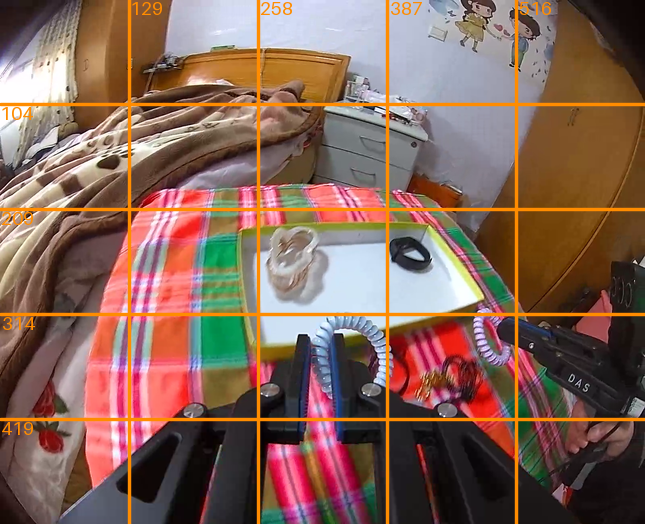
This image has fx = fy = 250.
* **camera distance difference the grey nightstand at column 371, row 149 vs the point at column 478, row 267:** 492 mm
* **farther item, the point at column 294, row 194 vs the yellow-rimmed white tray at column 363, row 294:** The point at column 294, row 194
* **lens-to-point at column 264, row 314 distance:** 239 mm
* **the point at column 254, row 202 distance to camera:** 364 mm
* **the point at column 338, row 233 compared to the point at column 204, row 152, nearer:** The point at column 338, row 233
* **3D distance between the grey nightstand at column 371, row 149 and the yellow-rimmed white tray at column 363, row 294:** 788 mm
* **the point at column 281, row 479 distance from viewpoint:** 142 mm
